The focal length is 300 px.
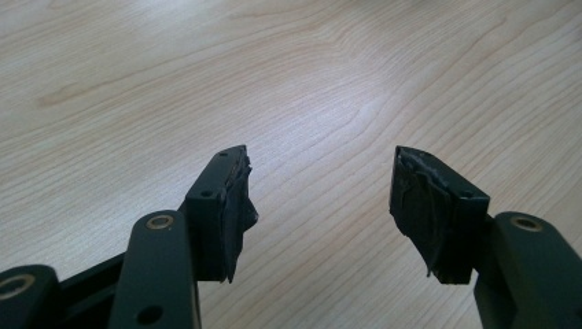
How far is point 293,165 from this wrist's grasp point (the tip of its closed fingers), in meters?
0.06

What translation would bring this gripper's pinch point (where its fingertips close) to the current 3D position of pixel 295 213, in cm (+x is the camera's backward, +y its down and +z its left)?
(-4.8, 2.4, 0.7)

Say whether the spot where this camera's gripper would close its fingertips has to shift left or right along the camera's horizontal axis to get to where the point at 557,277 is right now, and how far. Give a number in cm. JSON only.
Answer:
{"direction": "right", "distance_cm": 3.9}

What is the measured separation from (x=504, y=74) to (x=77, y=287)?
267 mm

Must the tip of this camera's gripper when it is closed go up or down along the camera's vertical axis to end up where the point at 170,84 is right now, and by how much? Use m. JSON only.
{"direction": "up", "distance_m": 0.048}

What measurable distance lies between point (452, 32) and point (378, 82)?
8.0cm

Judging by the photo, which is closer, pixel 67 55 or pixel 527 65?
pixel 67 55

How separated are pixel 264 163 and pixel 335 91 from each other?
0.07m

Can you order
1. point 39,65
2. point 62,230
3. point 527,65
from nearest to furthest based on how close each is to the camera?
point 62,230 → point 39,65 → point 527,65

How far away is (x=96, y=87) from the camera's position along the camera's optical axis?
162 mm

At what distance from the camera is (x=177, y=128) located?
16.2cm

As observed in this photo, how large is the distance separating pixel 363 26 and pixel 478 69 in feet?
0.29

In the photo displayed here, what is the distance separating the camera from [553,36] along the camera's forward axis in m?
0.23

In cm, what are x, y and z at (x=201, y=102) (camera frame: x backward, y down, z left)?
(-16.9, -3.6, 5.1)

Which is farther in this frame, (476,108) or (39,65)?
(476,108)

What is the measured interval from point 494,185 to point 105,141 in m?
0.23

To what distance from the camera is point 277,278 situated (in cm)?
14.9

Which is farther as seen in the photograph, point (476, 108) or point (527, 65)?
point (527, 65)

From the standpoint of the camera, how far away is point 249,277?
14.7cm

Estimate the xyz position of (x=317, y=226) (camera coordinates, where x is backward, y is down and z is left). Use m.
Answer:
(-0.159, 0.033, -0.014)

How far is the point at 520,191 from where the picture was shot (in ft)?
0.61

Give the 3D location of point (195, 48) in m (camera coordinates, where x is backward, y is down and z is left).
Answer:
(-0.178, -0.070, 0.057)

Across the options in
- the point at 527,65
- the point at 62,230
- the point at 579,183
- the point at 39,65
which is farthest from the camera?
the point at 527,65

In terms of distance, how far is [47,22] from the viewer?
0.551ft

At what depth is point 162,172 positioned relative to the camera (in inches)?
6.07

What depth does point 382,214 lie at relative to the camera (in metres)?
0.17

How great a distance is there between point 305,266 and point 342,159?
0.207 feet
